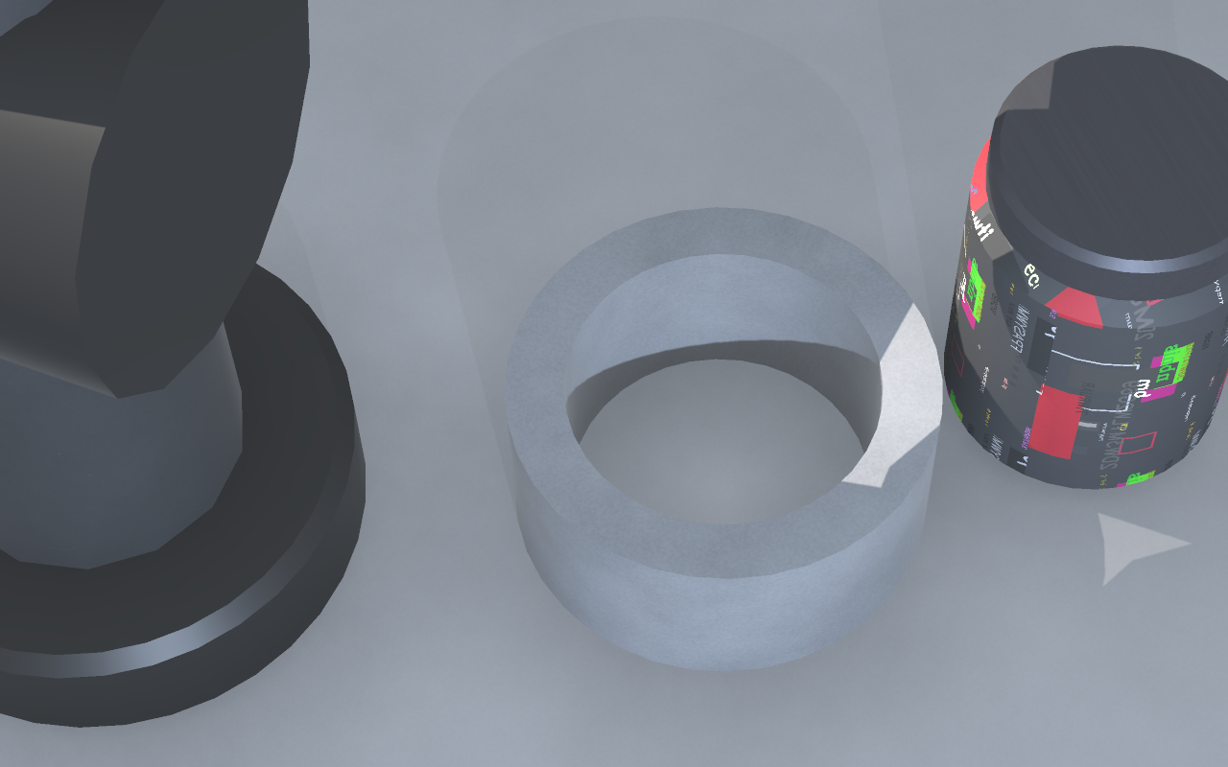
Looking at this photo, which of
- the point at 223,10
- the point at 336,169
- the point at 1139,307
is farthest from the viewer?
the point at 336,169

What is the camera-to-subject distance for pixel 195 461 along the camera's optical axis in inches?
24.10

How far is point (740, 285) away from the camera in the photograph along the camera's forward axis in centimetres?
66.3

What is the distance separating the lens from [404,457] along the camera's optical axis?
2.226 feet

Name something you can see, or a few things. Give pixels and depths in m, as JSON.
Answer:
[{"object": "jar", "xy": [1096, 269], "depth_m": 0.589}]

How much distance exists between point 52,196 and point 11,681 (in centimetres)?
17.9

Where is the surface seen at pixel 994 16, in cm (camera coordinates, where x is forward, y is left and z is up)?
(75.2, -10.8, 10.4)

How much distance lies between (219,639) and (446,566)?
0.067 meters

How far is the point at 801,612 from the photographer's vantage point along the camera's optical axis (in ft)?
2.049

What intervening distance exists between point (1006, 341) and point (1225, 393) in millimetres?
87

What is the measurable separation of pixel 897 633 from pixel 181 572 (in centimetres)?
17.4

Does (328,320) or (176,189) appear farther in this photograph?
(328,320)

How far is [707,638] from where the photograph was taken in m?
0.630

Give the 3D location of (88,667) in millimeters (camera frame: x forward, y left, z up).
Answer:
(612, 121, -66)

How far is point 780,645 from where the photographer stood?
637 mm

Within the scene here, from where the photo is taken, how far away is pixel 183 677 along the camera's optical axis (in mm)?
625

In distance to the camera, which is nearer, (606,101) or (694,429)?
(694,429)

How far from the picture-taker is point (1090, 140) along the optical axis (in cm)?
60.4
